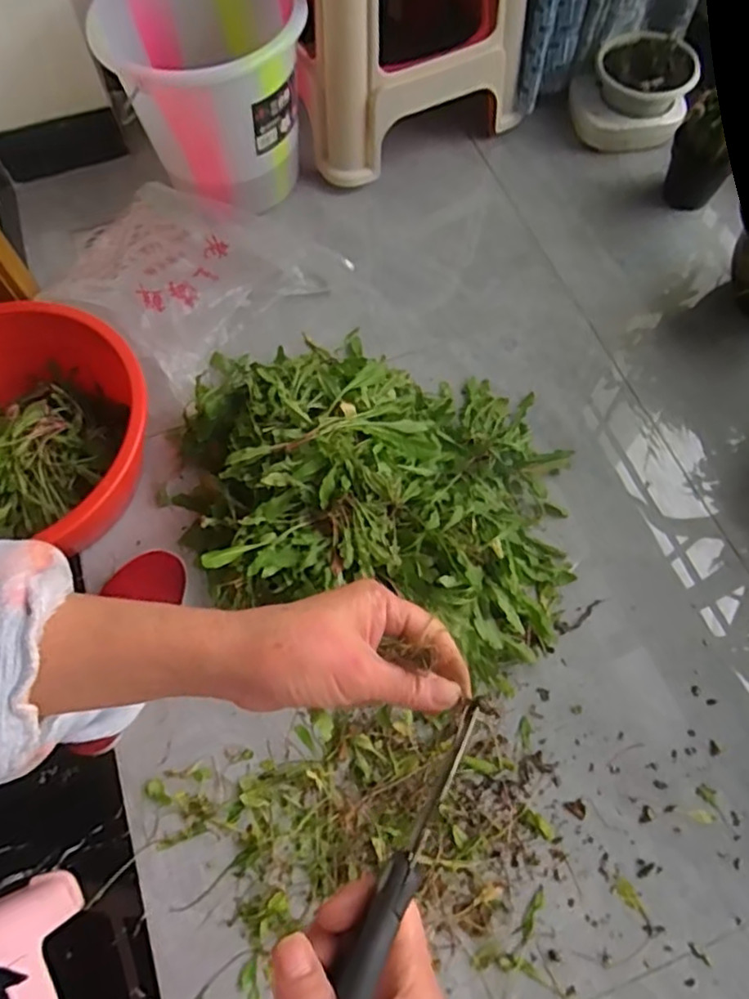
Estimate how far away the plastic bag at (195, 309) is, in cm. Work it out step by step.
Opposite edges: (152, 416), (337, 253)
Physical size ≈ 36.8 cm
Apparent size = √((337 - 152)² + (416 - 253)²) = 247 px
Focal length ≈ 640 px
Distance = focal length × physical size / apparent size = 640 × 36.8 / 247 = 95.4 cm
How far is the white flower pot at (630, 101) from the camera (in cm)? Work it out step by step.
Opposite edges: (570, 84), (697, 84)
Physical size ≈ 21.5 cm
Apparent size = 697 - 570 = 127 px
Distance = focal length × physical size / apparent size = 640 × 21.5 / 127 = 108.3 cm
